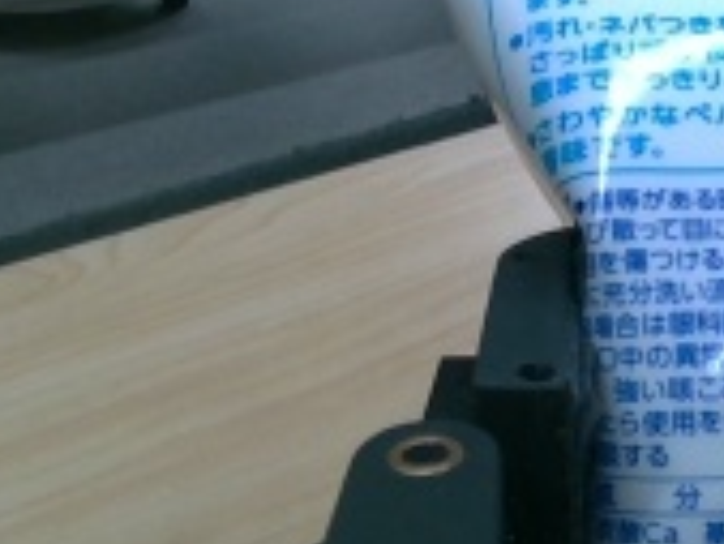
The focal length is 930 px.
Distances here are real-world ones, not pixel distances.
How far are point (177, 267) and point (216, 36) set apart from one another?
1337 millimetres

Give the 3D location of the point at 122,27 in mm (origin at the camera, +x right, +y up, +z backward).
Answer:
(-398, 421, -1726)

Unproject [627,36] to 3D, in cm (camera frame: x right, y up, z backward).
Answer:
(2.7, 2.4, -9.1)

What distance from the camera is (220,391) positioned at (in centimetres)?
36.6

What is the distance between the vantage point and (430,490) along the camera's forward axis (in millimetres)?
68

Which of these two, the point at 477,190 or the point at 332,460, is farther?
the point at 477,190

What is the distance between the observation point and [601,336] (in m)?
0.086

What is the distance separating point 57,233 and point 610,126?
1.308 meters

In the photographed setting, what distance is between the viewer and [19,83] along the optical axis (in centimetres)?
162.0

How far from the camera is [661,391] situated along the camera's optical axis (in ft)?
0.270

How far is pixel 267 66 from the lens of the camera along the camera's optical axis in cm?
159.2

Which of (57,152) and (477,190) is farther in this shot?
(57,152)

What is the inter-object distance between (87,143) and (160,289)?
112.9 cm

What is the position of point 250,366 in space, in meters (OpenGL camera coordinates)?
(-0.040, -0.036, -0.373)

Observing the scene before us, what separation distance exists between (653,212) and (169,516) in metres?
0.273

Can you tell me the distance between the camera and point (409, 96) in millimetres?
1492

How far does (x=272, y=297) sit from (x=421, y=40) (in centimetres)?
129.1

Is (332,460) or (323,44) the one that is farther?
(323,44)

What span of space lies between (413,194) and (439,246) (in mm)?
39

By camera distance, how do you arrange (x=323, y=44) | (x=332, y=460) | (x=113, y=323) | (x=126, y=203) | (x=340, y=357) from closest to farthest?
1. (x=332, y=460)
2. (x=340, y=357)
3. (x=113, y=323)
4. (x=126, y=203)
5. (x=323, y=44)

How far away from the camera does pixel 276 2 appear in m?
1.756

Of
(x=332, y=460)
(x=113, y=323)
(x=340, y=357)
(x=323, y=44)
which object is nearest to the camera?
(x=332, y=460)

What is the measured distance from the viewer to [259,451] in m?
0.343
